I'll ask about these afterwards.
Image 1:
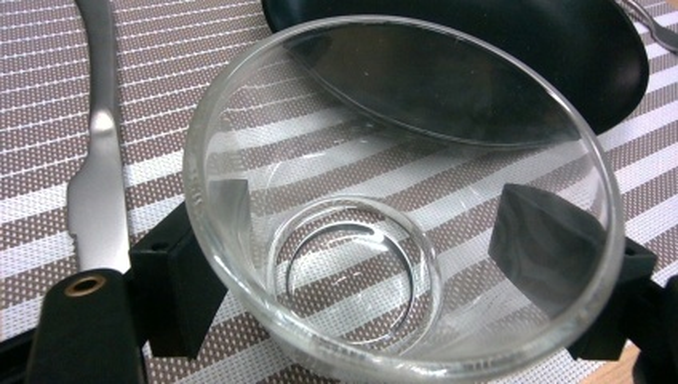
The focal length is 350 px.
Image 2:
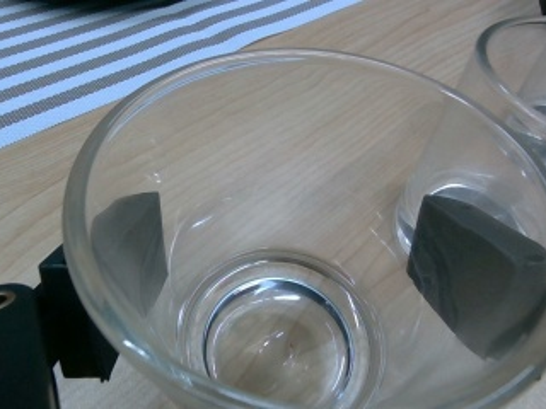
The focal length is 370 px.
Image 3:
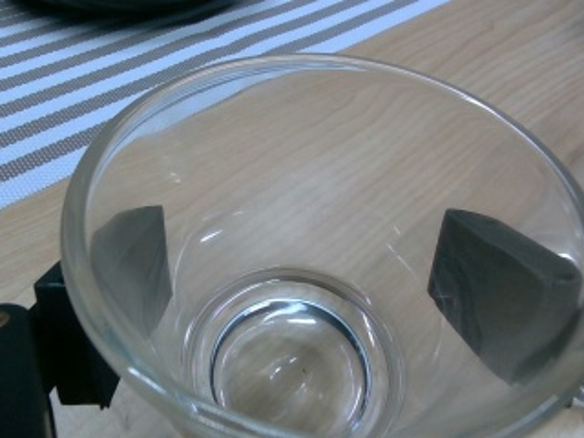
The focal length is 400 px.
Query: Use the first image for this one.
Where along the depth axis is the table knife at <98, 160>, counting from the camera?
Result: 14.6 cm
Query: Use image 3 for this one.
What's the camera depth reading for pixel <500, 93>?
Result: 25.4 cm
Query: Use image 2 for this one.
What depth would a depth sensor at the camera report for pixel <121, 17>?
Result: 27.2 cm
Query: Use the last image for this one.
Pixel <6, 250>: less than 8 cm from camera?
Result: no
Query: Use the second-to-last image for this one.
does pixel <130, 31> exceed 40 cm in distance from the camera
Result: no
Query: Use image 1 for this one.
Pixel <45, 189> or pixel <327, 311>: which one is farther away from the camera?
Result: pixel <45, 189>
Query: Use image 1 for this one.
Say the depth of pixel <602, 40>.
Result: 20.5 cm
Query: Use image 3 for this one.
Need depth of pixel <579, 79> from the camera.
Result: 27.3 cm
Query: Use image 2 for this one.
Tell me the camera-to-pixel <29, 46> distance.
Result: 23.9 cm
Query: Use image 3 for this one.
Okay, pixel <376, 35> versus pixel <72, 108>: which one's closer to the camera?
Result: pixel <72, 108>
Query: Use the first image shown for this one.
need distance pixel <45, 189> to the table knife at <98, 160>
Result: 2.3 cm
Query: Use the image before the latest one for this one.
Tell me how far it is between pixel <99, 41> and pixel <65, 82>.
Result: 5.0 cm
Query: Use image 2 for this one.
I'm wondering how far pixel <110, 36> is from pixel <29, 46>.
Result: 5.3 cm
